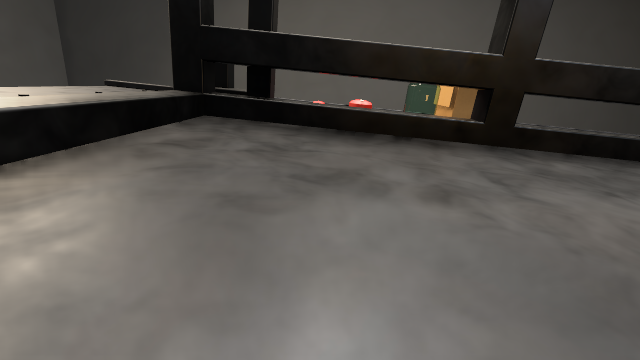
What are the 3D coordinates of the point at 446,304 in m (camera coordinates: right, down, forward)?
(0.054, 0.053, 0.123)

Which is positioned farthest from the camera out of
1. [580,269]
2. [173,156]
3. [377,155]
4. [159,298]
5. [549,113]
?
[549,113]

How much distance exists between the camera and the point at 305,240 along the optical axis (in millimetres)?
161

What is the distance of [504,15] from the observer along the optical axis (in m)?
0.509

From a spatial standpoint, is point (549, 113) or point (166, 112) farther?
point (549, 113)

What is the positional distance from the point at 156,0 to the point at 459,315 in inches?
149.04

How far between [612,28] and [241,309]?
13.805 ft

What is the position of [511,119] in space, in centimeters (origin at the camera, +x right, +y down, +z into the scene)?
(35.5, -11.2, 53.6)

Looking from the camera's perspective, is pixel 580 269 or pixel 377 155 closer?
pixel 580 269

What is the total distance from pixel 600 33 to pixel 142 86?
396.4cm

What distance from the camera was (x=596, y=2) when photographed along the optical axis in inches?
107.84

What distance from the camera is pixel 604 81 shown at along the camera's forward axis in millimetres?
508

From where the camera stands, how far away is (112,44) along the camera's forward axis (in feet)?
10.115

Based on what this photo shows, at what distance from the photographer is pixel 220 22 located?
9.716 feet

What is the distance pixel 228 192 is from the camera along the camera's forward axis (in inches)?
8.44

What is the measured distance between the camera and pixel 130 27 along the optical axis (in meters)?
3.021

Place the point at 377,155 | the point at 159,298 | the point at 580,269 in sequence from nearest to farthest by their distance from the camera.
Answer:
the point at 159,298 < the point at 580,269 < the point at 377,155

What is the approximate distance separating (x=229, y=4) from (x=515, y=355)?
11.432ft

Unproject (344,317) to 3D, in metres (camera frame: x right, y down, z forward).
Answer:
(0.009, 0.052, 0.110)

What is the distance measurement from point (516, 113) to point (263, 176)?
510 millimetres

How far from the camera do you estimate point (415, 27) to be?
288.4cm

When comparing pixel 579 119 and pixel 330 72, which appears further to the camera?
pixel 579 119

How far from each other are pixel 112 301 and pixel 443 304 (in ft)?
0.427
